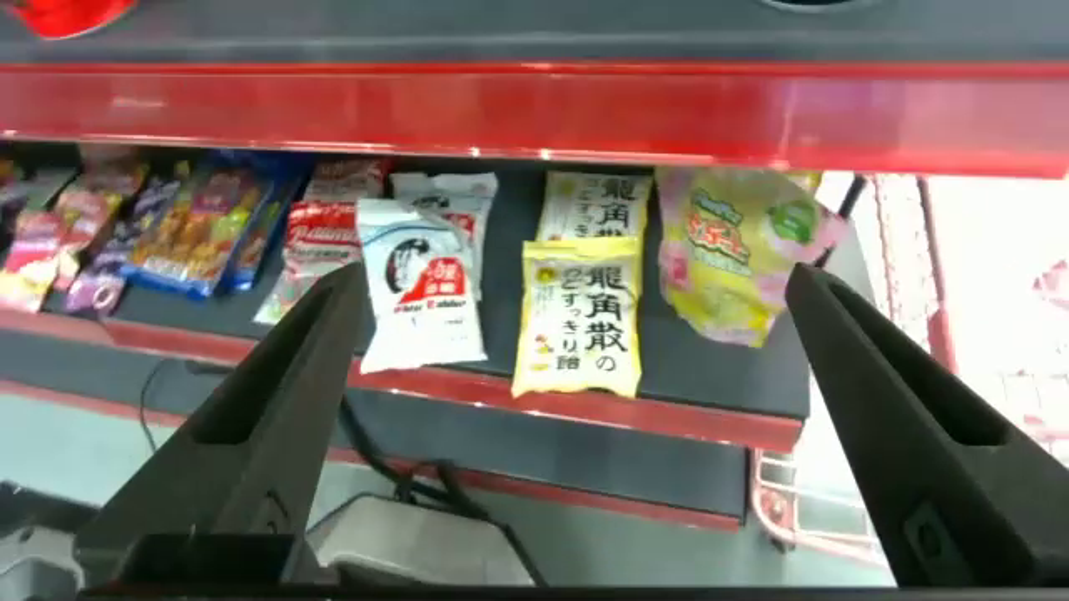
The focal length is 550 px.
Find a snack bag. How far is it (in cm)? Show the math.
Position in the image: (577, 356)
Edges: (523, 315), (634, 317)
Apparent size = sqrt((634 - 523)^2 + (317 - 315)^2) = 111 px
True size: about 12.5 cm
Depth = focal length * true size / apparent size = 550 * 12.5 / 111 = 61.9 cm
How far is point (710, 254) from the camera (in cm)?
52.4
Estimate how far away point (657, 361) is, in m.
0.60
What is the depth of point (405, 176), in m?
0.75
